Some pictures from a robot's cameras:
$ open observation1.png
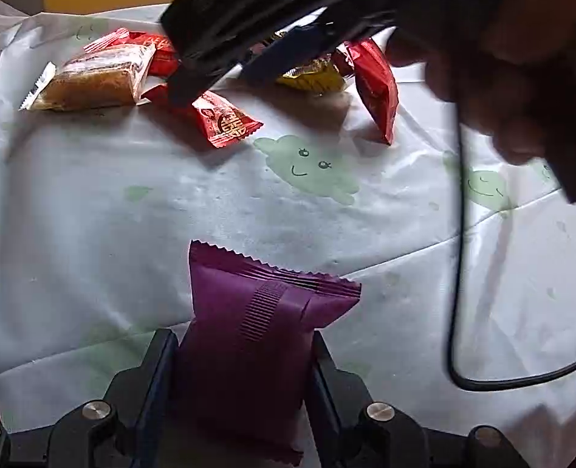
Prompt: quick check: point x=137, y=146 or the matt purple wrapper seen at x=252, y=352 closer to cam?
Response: the matt purple wrapper seen at x=252, y=352

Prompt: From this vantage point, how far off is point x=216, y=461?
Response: 10.2 cm

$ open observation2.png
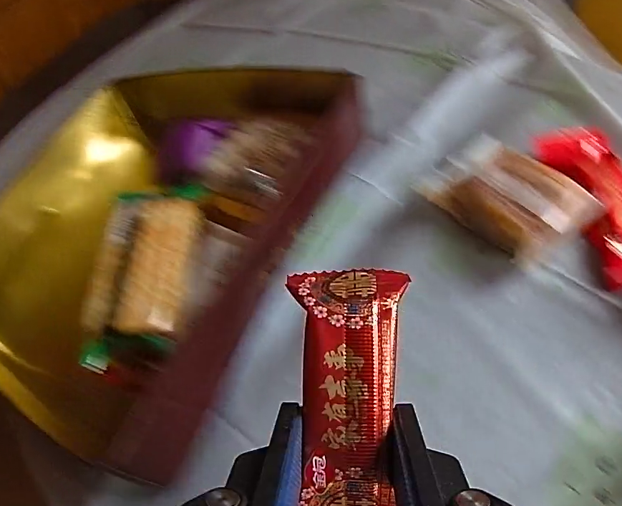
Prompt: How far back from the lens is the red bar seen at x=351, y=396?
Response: 10.6 cm

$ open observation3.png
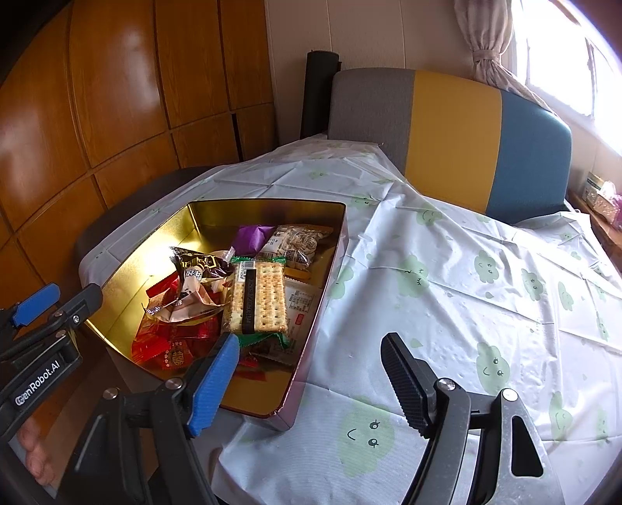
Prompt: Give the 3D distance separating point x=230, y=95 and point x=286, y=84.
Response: 40.7 cm

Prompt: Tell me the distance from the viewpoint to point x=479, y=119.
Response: 59.3 cm

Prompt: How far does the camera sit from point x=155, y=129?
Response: 69.5 cm

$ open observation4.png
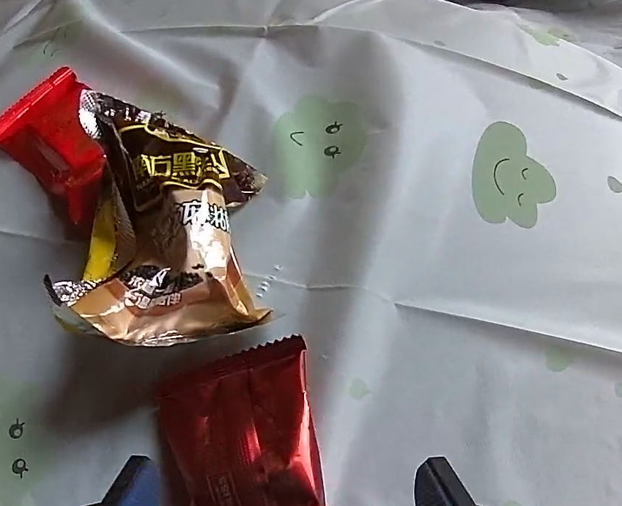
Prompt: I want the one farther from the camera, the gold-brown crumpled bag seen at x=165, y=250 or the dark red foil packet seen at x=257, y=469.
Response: the gold-brown crumpled bag

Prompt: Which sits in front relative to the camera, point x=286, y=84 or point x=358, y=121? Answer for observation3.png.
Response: point x=358, y=121

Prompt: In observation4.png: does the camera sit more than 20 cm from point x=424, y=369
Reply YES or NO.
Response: NO

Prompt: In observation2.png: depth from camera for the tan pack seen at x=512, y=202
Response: 21.9 cm

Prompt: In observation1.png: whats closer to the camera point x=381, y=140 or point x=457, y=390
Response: point x=457, y=390

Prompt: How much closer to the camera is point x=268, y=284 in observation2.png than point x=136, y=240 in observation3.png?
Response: 17.5 cm

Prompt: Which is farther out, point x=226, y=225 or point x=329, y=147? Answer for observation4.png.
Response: point x=329, y=147

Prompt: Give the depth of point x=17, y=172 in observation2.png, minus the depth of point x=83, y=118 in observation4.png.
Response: 29.1 cm

